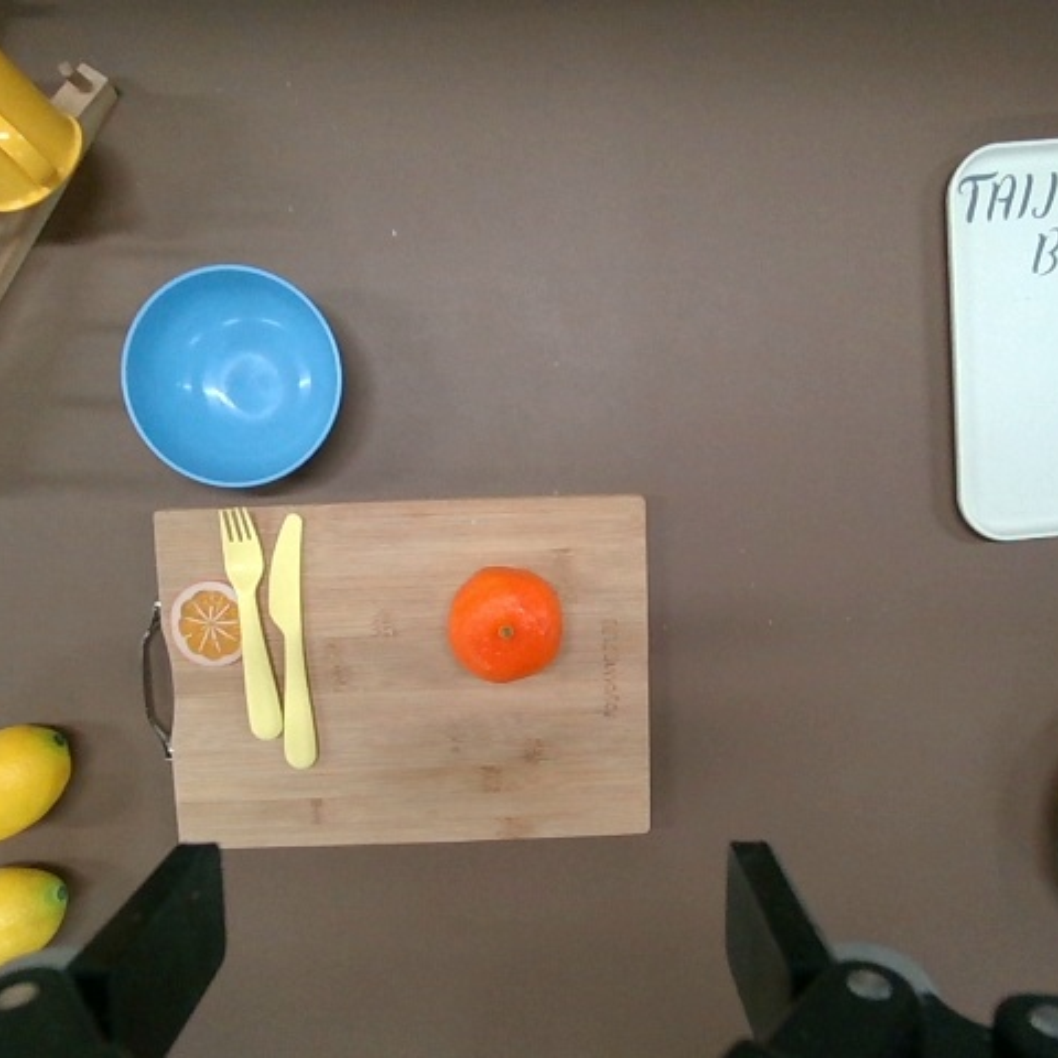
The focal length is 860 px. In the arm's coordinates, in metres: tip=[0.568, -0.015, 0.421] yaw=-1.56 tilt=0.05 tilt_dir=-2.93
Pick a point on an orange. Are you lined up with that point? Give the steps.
Orange: pixel (508, 616)
Where the gripper would land: (511, 550)
Error right in the image ≈ -0.001 m
Error up in the image ≈ -0.033 m
Image right, in the arm's axes = (cos(yaw), sin(yaw)) = (cos(-1.56), sin(-1.56)) = (0.011, -1.000)
Image up, in the arm's axes = (-sin(yaw), cos(yaw)) = (1.000, 0.011)
Move = error right × image right + error up × image up = -0.001 × (0.011, -1.000) + (-0.033) × (1.000, 0.011) = (-0.033, 0.001) m
New position = tip + move = (0.568, -0.015) + (-0.033, 0.001) = (0.535, -0.014) m
Distance to move = √((-0.033)² + 0.001²) = 0.033 m
Lined up (within 0.02 m)? 0.033 ≥ 0.02, so no
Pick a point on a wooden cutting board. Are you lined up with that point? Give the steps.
Wooden cutting board: pixel (433, 754)
Where the gripper would land: (511, 550)
Error right in the image ≈ -0.057 m
Error up in the image ≈ -0.141 m
Image right, in the arm's axes = (cos(yaw), sin(yaw)) = (cos(-1.56), sin(-1.56)) = (0.011, -1.000)
Image up, in the arm's axes = (-sin(yaw), cos(yaw)) = (1.000, 0.011)
Move = error right × image right + error up × image up = -0.057 × (0.011, -1.000) + (-0.141) × (1.000, 0.011) = (-0.142, 0.055) m
New position = tip + move = (0.568, -0.015) + (-0.142, 0.055) = (0.426, 0.040) m
Distance to move = √((-0.142)² + 0.055²) = 0.152 m
Lined up (within 0.02 m)? 0.152 ≥ 0.02, so no
